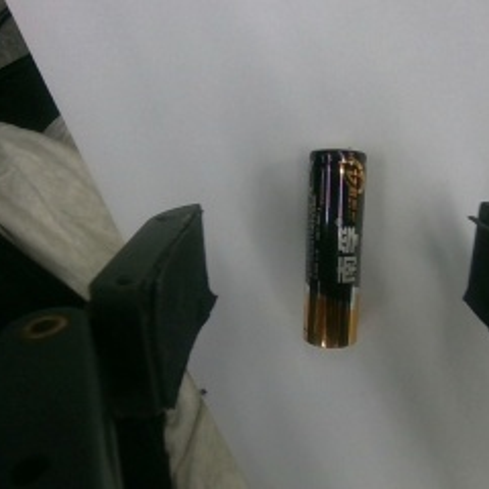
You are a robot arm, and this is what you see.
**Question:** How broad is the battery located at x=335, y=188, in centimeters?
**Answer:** ~1.3 cm

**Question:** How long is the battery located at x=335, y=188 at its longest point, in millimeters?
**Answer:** ~49 mm

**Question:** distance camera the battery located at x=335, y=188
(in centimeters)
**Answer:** ~10.6 cm

